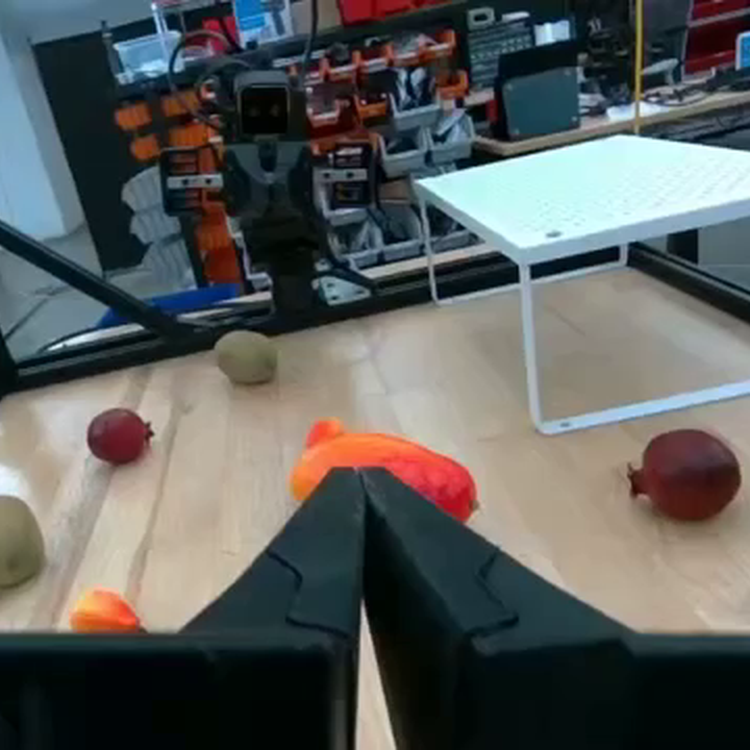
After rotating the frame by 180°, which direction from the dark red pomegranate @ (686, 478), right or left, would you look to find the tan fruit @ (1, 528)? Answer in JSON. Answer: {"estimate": "right"}
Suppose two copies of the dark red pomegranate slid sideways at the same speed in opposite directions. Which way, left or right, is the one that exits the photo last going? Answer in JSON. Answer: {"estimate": "left"}
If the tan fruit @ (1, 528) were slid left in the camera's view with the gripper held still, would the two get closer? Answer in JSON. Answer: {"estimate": "no"}
